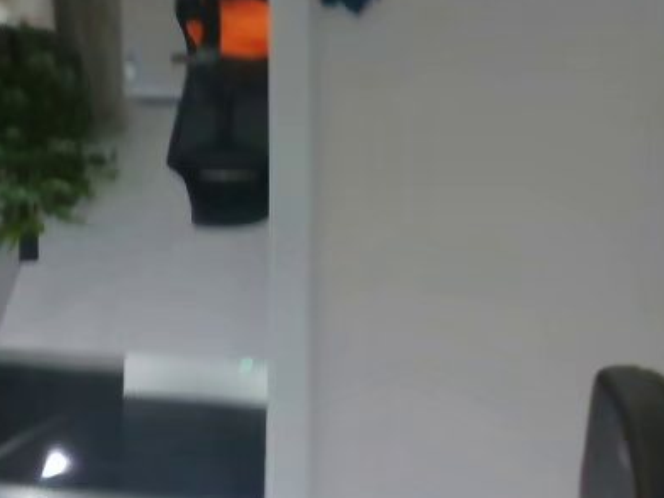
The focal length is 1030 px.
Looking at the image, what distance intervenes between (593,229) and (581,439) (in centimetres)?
31.8

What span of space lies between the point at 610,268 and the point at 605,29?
340mm

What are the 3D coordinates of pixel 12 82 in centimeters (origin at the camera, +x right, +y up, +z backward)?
(-156.2, 81.9, -504.9)

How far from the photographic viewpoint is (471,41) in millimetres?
1508

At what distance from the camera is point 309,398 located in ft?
5.56

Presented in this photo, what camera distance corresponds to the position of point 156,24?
5021mm

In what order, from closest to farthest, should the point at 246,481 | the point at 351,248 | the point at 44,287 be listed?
the point at 351,248 < the point at 246,481 < the point at 44,287

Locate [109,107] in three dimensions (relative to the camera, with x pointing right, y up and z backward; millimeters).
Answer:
(-1085, 690, -5019)

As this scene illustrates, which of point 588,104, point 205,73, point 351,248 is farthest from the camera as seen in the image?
point 205,73

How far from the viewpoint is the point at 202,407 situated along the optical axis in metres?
5.03

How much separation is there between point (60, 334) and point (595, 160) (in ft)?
13.73

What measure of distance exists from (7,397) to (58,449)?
1.486ft

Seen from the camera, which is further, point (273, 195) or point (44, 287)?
point (44, 287)

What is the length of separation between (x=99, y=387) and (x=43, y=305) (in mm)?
506

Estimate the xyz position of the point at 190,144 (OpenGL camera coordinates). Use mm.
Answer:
(-499, 369, -3640)

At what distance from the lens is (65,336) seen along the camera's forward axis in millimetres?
5242

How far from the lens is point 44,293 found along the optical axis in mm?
5242

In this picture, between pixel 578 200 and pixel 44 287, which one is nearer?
pixel 578 200

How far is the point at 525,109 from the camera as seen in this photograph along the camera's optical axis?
1502 mm

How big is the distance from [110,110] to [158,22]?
489 millimetres

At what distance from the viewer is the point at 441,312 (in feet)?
5.25

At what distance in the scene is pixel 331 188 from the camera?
1.62m

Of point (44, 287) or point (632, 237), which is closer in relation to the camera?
point (632, 237)
